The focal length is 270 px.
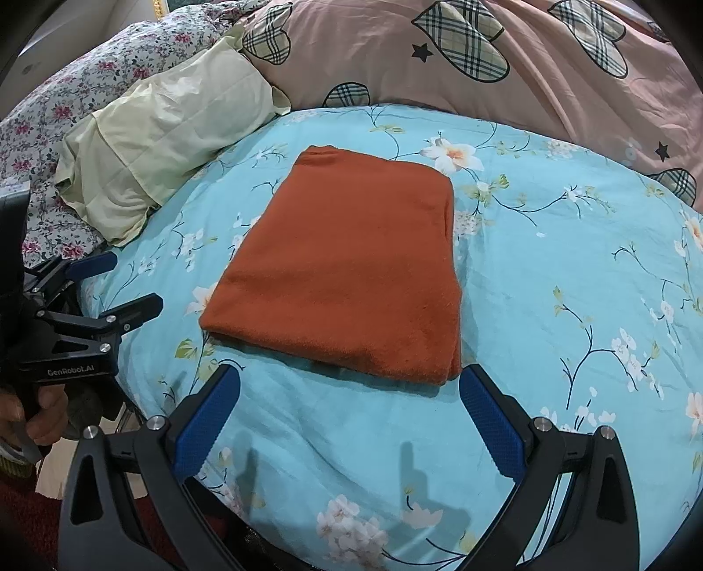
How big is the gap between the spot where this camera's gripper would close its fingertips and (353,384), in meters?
0.09

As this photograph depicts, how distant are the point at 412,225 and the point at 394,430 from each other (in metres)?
0.20

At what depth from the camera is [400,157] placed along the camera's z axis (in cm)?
40.5

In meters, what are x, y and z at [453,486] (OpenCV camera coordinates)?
(0.070, 0.131, 0.134)

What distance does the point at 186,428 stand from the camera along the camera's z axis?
0.07 meters

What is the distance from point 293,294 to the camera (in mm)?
241

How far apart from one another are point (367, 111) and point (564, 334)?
1.853 ft

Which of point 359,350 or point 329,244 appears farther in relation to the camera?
point 329,244

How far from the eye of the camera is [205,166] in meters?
0.53

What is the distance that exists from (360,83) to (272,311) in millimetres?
562

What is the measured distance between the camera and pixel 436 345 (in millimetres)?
188

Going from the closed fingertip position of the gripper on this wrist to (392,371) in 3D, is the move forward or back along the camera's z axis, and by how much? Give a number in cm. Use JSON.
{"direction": "forward", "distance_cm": 6.1}

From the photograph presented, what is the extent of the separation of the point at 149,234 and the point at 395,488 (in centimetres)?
55.2

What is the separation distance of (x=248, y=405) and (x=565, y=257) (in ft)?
1.20

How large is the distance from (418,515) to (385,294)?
0.17 meters

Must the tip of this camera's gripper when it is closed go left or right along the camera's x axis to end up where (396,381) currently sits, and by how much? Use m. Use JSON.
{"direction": "right", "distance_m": 0.037}

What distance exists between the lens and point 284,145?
501mm

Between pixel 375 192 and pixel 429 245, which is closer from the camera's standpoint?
pixel 429 245

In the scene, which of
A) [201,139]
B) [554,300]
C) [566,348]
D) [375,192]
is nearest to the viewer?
[566,348]

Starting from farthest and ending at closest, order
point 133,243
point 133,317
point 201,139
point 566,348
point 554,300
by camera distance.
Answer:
1. point 201,139
2. point 133,243
3. point 554,300
4. point 566,348
5. point 133,317

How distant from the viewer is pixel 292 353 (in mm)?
217

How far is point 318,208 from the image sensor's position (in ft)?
1.00

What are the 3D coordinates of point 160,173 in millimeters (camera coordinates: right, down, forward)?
(-397, -243, 427)

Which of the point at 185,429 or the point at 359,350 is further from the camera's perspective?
the point at 359,350

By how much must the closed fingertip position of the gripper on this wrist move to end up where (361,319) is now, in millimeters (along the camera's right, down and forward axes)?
(9, -12, 87)

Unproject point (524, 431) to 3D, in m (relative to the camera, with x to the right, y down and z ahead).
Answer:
(0.055, 0.045, 0.063)

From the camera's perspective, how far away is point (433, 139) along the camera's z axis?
1.371ft
